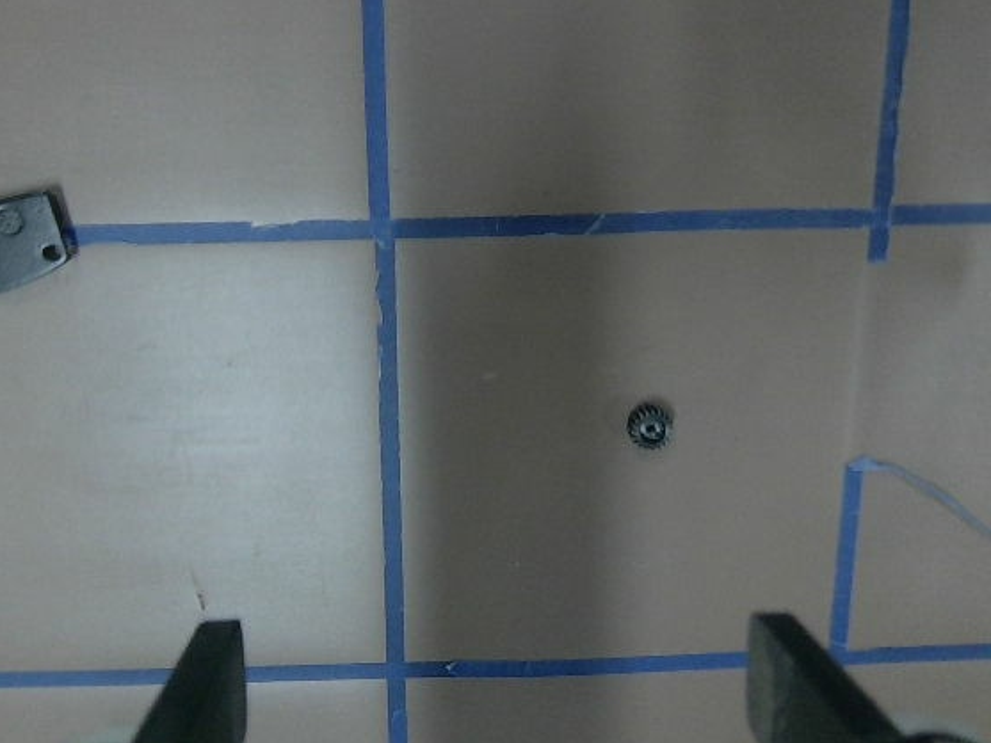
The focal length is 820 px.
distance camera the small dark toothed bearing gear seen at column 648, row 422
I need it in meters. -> 0.418
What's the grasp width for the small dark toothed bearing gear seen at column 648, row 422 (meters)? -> 0.023
